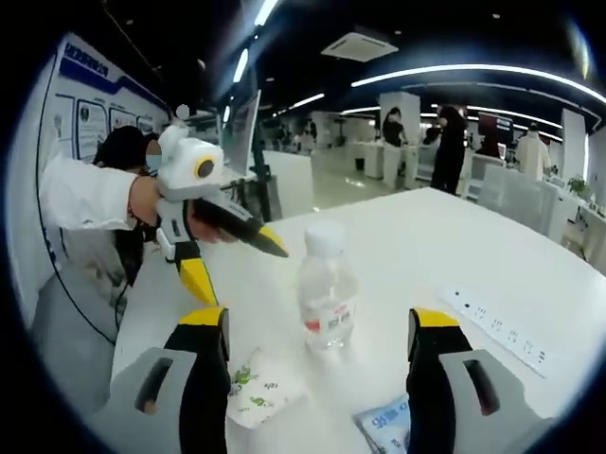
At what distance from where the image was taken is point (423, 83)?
3.658 m

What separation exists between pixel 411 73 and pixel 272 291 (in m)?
5.077

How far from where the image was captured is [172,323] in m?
0.244

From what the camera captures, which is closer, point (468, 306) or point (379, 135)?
point (468, 306)

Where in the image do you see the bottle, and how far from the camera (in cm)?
(327, 288), 15.9 cm

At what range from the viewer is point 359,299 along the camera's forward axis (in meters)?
0.302

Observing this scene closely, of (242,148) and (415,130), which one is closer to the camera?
(242,148)

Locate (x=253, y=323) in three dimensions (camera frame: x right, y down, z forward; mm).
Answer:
(-91, 156, 264)

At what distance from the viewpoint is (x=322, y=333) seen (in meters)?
0.179

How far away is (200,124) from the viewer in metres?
3.725

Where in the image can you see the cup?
(260, 388)

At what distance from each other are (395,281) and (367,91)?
5.450 metres

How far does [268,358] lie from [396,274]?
0.265 meters

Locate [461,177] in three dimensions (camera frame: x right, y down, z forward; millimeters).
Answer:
(1872, -550, 1991)

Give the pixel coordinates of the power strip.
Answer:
(502, 331)

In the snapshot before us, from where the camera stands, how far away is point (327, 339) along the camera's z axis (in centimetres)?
18.8

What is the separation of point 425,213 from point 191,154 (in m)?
0.654

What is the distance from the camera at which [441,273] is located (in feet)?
1.070

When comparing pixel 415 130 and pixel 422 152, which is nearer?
pixel 422 152

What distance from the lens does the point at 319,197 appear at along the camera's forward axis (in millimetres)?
3171
